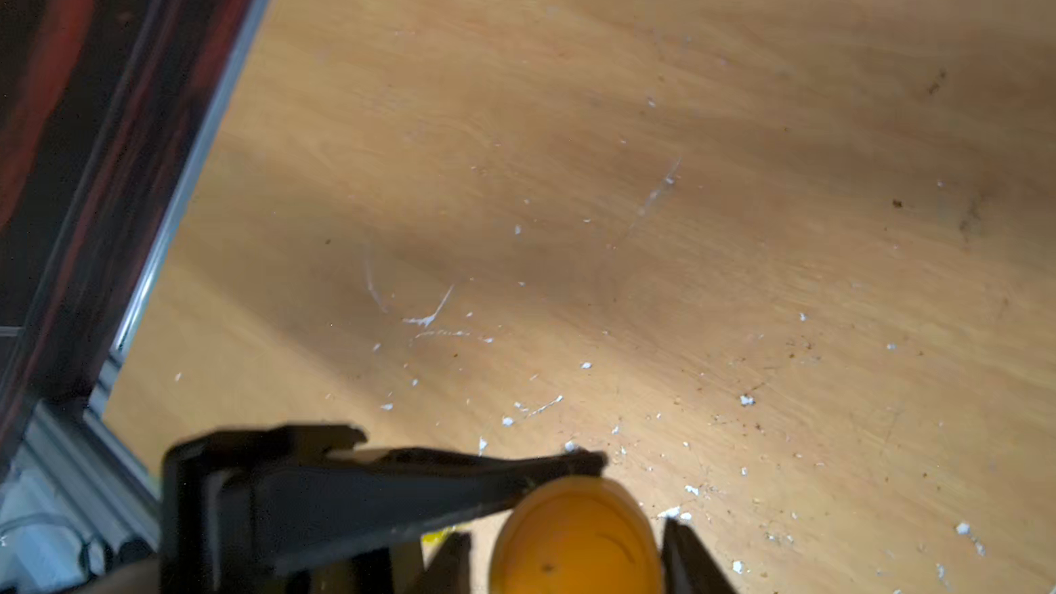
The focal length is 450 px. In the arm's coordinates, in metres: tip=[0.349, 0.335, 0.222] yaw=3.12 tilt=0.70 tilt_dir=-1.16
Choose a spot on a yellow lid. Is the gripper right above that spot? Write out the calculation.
Yellow lid: at (576, 584)
Going straight down, the gripper lands at: (557, 553)
Gap right in the image ≈ 0.008 m
Gap up in the image ≈ 0.000 m
Image right, in the arm's axes = (cos(yaw), sin(yaw)) = (cos(3.12), sin(3.12)) = (-1.000, 0.022)
Image up, in the arm's axes = (-sin(yaw), cos(yaw)) = (-0.022, -1.000)
Move = gap right × image right + gap up × image up = 0.008 × (-1.000, 0.022) + 0.000 × (-0.022, -1.000) = (-0.008, 0.000) m
Target = tip + move = (0.349, 0.335) + (-0.008, 0.000) = (0.341, 0.335) m
Length of the move = √((-0.008)² + 0.000²) = 0.008 m
Lined up (within 0.02 m)? 0.008 < 0.02, so yes
